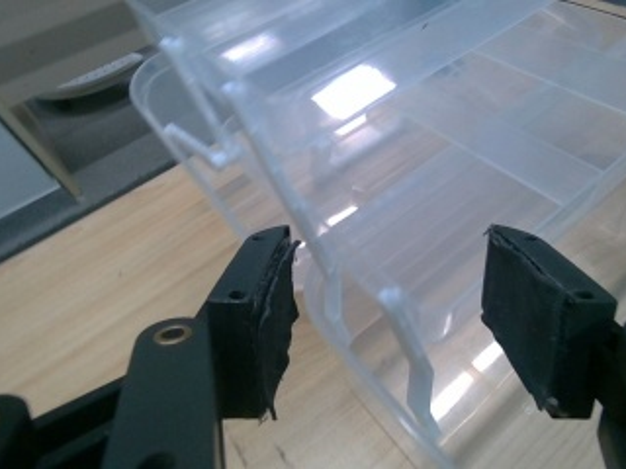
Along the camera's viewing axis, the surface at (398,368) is 27.8 centimeters out.
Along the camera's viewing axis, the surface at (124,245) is 39.3 centimeters out.
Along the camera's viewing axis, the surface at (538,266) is 7.8 centimeters out.
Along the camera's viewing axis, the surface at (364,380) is 27.8 centimeters out.
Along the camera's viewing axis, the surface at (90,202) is 136.4 centimeters out.
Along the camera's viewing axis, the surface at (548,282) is 7.3 centimeters out.
